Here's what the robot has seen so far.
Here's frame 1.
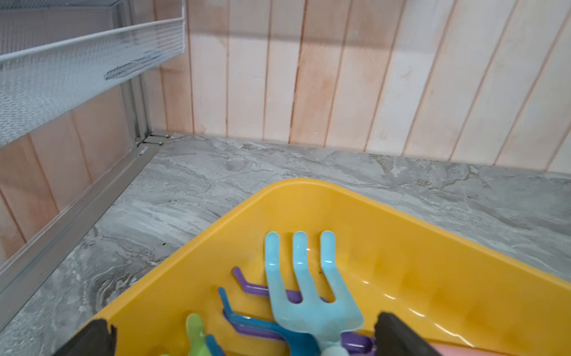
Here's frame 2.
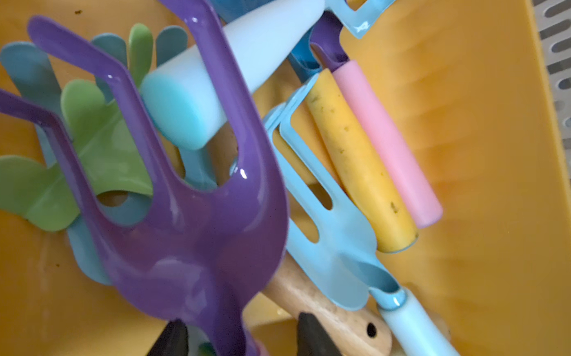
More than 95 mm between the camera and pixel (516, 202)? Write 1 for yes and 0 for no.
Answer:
1
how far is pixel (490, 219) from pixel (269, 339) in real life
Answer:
roughly 130 mm
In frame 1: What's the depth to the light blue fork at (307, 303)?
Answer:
roughly 218 mm
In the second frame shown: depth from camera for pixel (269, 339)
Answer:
roughly 138 mm
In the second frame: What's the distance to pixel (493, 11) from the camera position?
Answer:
roughly 160 mm
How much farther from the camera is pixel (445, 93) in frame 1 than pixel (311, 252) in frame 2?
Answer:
343 mm
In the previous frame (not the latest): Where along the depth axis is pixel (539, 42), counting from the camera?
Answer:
roughly 441 mm
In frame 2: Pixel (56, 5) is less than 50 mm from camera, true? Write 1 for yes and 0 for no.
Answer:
0
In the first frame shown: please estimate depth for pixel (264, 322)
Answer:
roughly 198 mm
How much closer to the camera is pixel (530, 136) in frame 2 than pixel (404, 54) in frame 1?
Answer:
286 mm
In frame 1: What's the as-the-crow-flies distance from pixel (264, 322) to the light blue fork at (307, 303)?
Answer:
roughly 38 mm
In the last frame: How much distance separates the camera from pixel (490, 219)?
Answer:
roughly 165 mm
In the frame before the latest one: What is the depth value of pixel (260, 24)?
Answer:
roughly 407 mm
